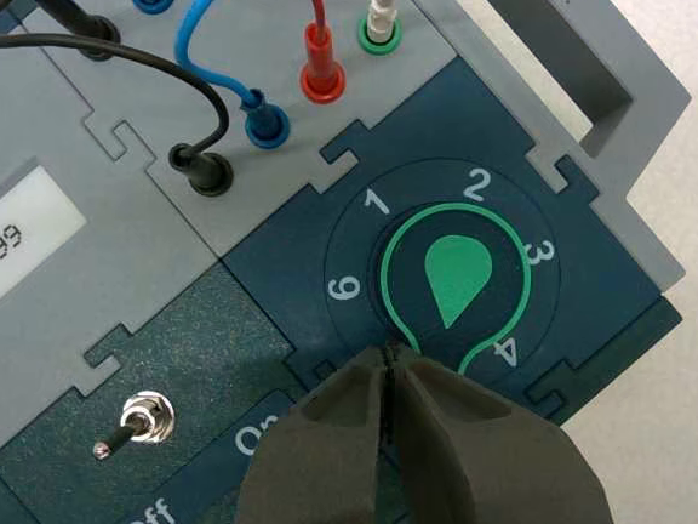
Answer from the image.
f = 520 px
Not the length, the width: how wide is the green teardrop knob (cm)?
=> Somewhere near 4.0 centimeters.
For this image, determine the depth of the metal toggle switch. (Unit: cm)
=> 14.7 centimeters, roughly.
